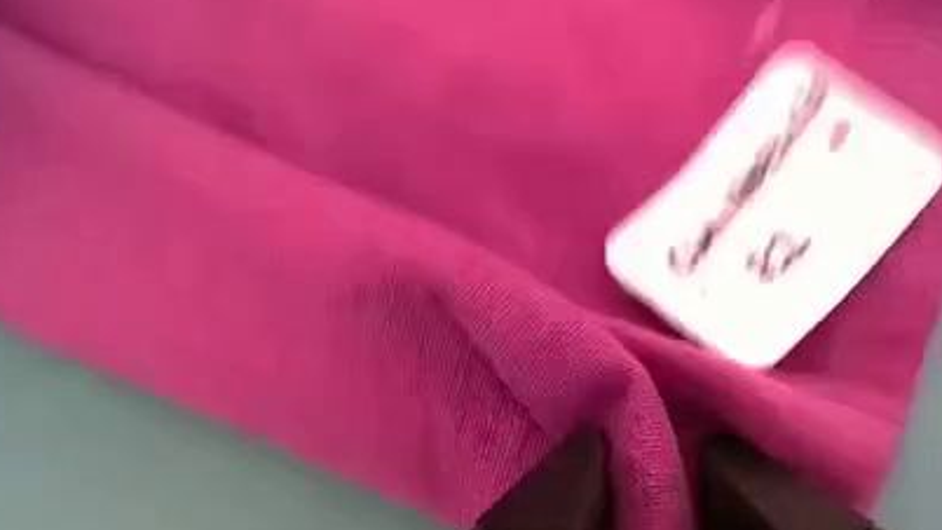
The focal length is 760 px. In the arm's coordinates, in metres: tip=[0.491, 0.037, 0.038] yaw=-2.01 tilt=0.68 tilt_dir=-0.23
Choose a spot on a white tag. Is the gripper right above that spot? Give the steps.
White tag: pixel (779, 207)
Going straight down, the gripper lands at: (644, 462)
Error right in the image ≈ 0.025 m
Error up in the image ≈ 0.054 m
Image right, in the arm's axes = (cos(yaw), sin(yaw)) = (cos(-2.01), sin(-2.01)) = (-0.425, -0.905)
Image up, in the arm's axes = (-sin(yaw), cos(yaw)) = (0.905, -0.425)
Move = error right · image right + error up · image up = 0.025 · (-0.425, -0.905) + 0.054 · (0.905, -0.425) = (0.038, -0.046) m
New position = tip + move = (0.491, 0.037) + (0.038, -0.046) = (0.529, -0.009) m
Length of the move = √(0.038² + (-0.046)²) = 0.060 m
Lined up (within 0.02 m)? 0.060 ≥ 0.02, so no
